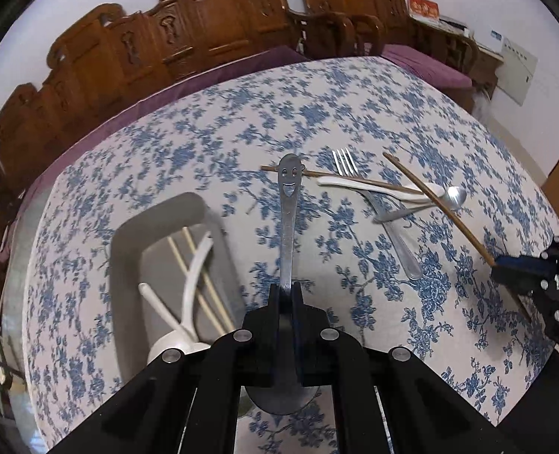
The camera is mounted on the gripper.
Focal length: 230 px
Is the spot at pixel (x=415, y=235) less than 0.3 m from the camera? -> Yes
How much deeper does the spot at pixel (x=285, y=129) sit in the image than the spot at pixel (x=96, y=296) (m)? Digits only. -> 0.109
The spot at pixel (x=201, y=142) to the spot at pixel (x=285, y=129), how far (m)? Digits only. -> 0.142
